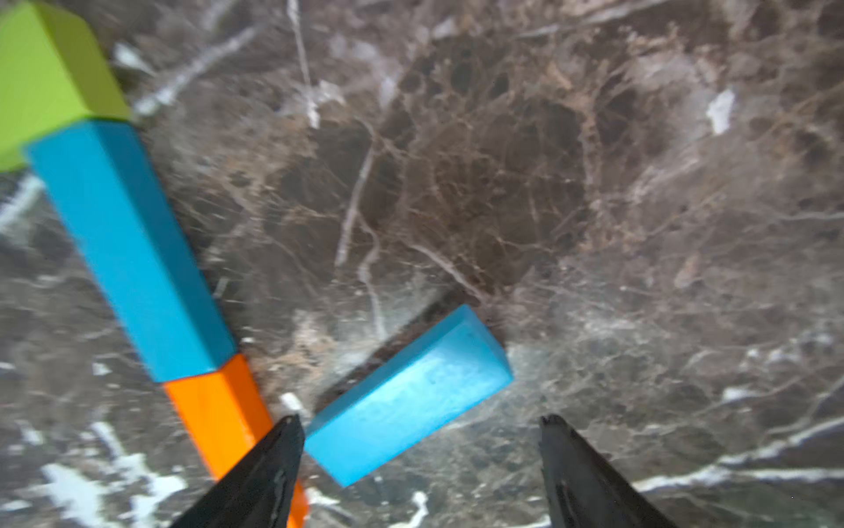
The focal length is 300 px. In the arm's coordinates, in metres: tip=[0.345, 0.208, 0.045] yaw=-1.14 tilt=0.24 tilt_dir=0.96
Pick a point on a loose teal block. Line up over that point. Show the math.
Loose teal block: pixel (407, 393)
Spot straight below the gripper: (426, 397)
Gap right in the image ~ -0.007 m
Gap up in the image ~ 0.001 m
Image right, in the arm's axes = (cos(yaw), sin(yaw)) = (cos(-1.14), sin(-1.14)) = (0.418, -0.909)
Image up, in the arm's axes = (-sin(yaw), cos(yaw)) = (0.909, 0.418)
Move = gap right * image right + gap up * image up = -0.007 * (0.418, -0.909) + 0.001 * (0.909, 0.418) = (-0.002, 0.007) m
Target = tip + move = (0.345, 0.208) + (-0.002, 0.007) = (0.343, 0.215) m
Length of the move = sqrt((-0.002)**2 + 0.007**2) = 0.007 m
Lined up already (within 0.02 m)? 0.007 < 0.02, so yes
